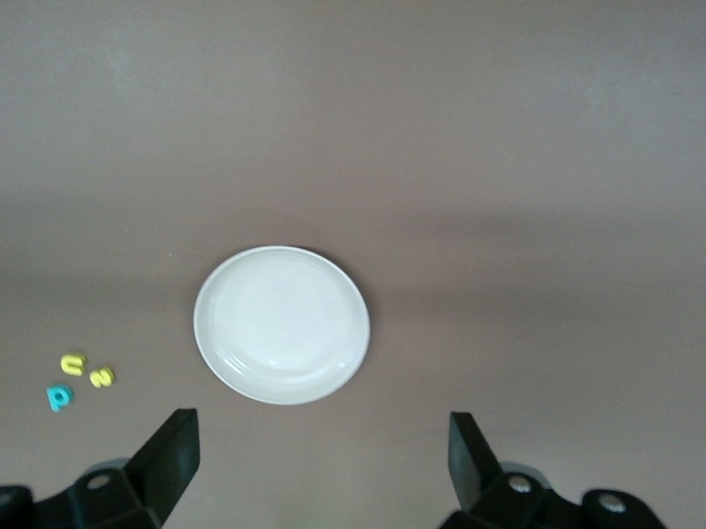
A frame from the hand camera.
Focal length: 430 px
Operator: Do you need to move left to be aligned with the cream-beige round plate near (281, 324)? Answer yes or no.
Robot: yes
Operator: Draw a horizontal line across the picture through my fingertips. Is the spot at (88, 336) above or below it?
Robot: above
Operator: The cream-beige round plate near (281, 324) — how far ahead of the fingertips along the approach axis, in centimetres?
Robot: ~34.4 cm
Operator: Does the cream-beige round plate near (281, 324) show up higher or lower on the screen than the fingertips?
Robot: higher
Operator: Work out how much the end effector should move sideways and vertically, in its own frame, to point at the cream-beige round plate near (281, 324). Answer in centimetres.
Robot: left 7.4 cm; down 5.0 cm
